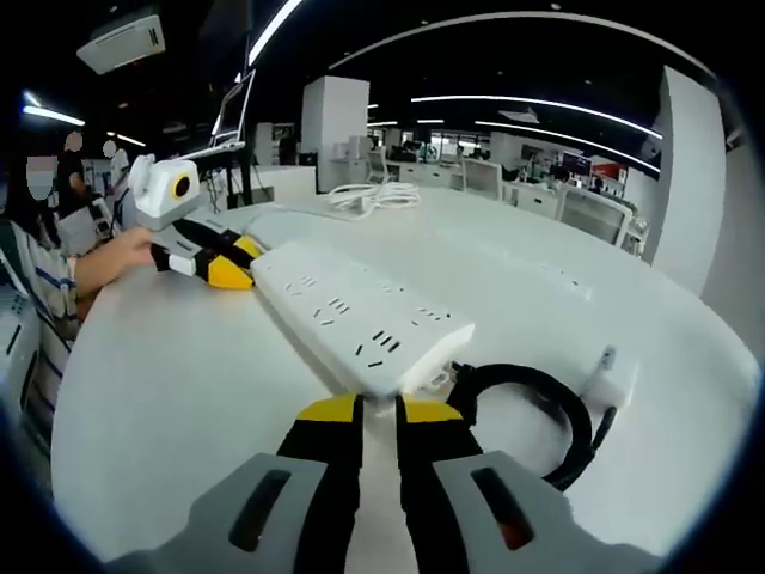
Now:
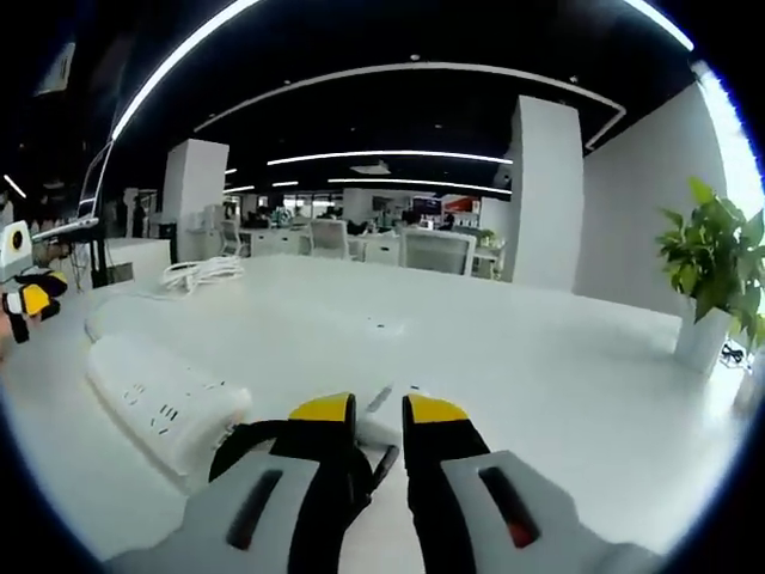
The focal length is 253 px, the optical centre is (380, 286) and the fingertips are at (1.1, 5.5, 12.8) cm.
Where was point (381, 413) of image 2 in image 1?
[613, 372]
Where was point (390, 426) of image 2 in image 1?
[620, 387]
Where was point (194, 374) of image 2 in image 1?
[412, 298]
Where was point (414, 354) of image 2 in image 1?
[605, 321]
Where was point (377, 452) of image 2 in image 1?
[596, 412]
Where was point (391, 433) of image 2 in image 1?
[621, 394]
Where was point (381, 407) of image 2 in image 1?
[613, 366]
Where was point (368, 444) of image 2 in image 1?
[592, 402]
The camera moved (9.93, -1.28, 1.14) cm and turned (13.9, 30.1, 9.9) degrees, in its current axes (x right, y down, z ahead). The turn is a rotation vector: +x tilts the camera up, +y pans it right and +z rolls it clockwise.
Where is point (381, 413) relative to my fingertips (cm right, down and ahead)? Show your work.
In image 1: (613, 372)
Lens distortion: too large to triangulate
Depth ≈ 15.3 cm
Right of the camera ≈ 0.1 cm
Down from the camera ≈ 8.4 cm
From the fingertips = (right, down, depth) − fingertips = (0.1, 8.4, 15.3) − (1.1, 5.5, 12.8) = (-1.0, 2.9, 2.5) cm
Would closing now pinch that exact spot? no
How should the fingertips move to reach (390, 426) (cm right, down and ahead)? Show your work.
In image 1: (620, 387)
Lens distortion: too large to triangulate
Depth ≈ 14.4 cm
Right of the camera ≈ 0.6 cm
Down from the camera ≈ 9.0 cm
From the fingertips = (right, down, depth) − fingertips = (0.6, 9.0, 14.4) − (1.1, 5.5, 12.8) = (-0.5, 3.5, 1.6) cm
Would closing now pinch that exact spot? no
